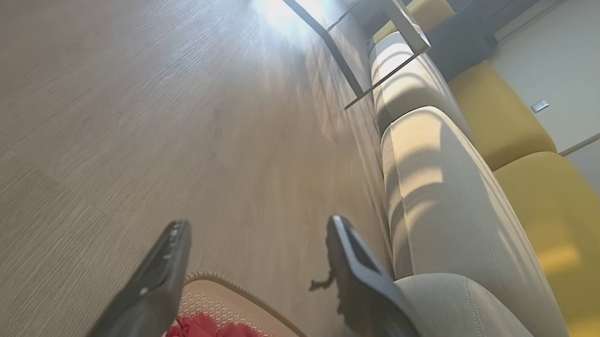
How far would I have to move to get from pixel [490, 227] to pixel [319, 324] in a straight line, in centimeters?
~64.1cm

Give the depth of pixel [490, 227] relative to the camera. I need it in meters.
~1.094m

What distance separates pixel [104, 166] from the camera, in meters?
~0.596m

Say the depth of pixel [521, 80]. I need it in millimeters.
~3001mm

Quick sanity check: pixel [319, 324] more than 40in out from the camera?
no

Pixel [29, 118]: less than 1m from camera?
yes

